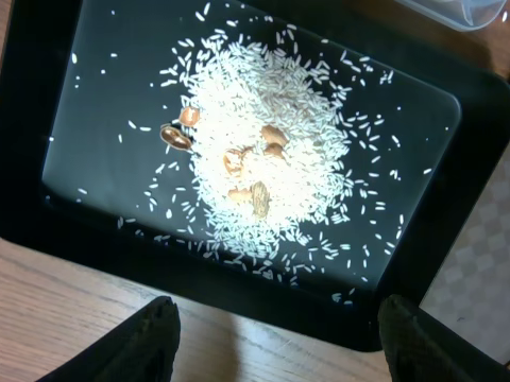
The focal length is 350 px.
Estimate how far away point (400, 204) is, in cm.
24.2
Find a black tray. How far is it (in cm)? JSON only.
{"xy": [457, 132], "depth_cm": 23.0}
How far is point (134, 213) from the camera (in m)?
0.236
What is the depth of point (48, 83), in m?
0.207
